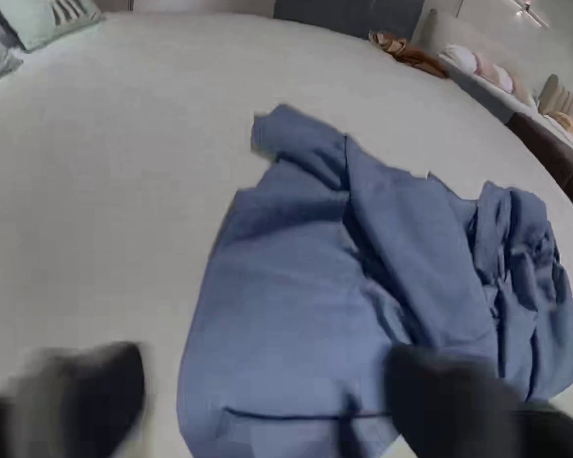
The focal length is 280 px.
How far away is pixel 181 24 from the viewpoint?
2.153ft

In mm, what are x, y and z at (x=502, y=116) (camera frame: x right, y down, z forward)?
(1545, -778, 1488)

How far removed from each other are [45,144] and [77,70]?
26.0 centimetres

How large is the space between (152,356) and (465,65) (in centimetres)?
303.9

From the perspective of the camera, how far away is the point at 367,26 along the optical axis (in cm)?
224.7

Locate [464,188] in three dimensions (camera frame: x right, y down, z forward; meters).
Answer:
(0.235, -0.051, 0.319)

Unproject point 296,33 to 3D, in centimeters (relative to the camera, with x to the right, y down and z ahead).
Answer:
(4.2, -63.8, 76.7)

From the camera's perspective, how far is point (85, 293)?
13.8 cm

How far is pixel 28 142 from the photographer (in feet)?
0.69

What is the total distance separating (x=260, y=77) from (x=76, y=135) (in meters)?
0.29

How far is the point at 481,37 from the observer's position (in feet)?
6.75

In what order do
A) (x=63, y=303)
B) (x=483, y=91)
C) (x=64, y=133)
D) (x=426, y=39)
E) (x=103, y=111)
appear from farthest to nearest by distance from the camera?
(x=426, y=39) → (x=483, y=91) → (x=103, y=111) → (x=64, y=133) → (x=63, y=303)

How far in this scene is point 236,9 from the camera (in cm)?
200.7

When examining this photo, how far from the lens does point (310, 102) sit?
0.37 meters

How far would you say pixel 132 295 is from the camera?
0.15 m

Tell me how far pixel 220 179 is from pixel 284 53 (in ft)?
1.57

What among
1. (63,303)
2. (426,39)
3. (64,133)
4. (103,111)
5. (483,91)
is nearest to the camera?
(63,303)

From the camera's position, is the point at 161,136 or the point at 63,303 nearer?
the point at 63,303

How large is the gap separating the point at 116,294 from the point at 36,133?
250 millimetres

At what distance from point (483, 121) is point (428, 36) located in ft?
8.03

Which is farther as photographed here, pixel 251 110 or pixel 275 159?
pixel 251 110

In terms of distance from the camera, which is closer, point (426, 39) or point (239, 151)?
point (239, 151)

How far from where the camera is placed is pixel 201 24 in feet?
2.24
